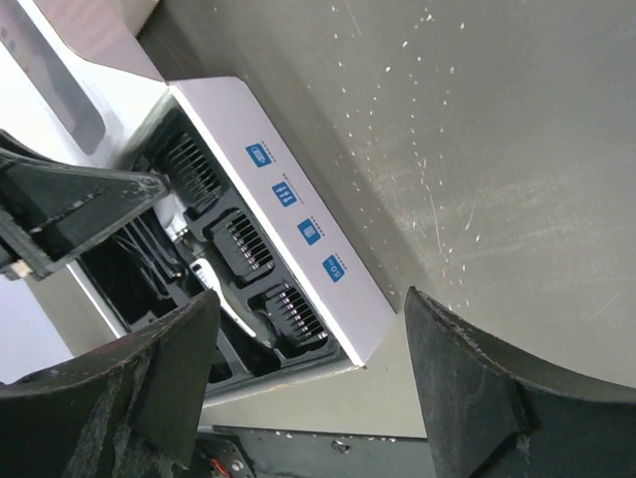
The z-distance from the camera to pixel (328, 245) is 0.270 metres.
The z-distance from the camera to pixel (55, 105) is 0.306 metres.
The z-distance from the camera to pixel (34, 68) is 0.299 metres.
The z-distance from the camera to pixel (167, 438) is 0.097 metres.
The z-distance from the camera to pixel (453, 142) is 0.228 metres.
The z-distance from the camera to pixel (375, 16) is 0.223 metres.
